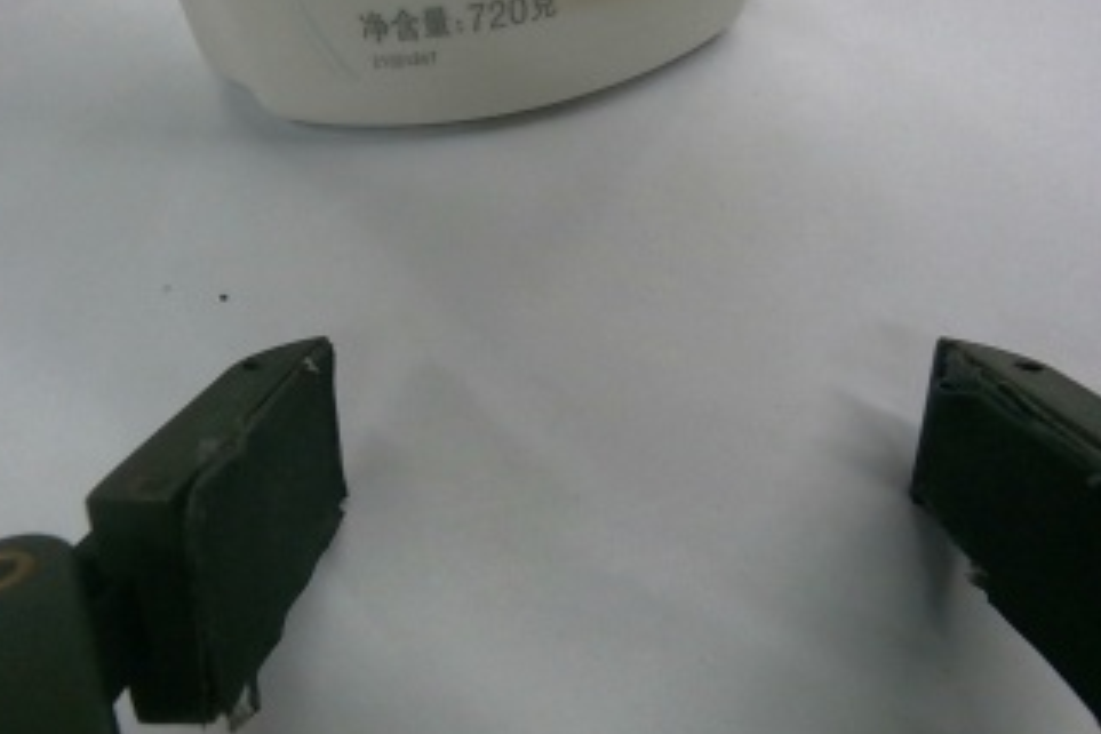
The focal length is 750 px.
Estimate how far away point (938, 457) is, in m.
0.085
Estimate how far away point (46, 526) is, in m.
0.099
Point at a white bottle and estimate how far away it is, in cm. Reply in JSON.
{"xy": [382, 25], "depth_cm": 11.0}
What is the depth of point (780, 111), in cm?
13.4
